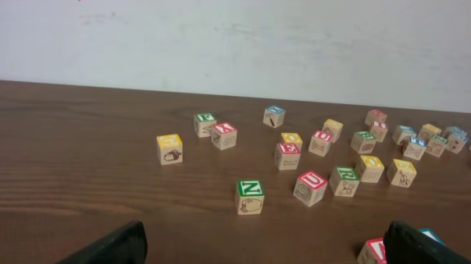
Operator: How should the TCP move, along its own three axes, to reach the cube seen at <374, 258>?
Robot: right 4.3 in, then down 5.7 in, then forward 4.5 in
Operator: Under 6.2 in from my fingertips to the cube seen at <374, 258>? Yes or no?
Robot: no
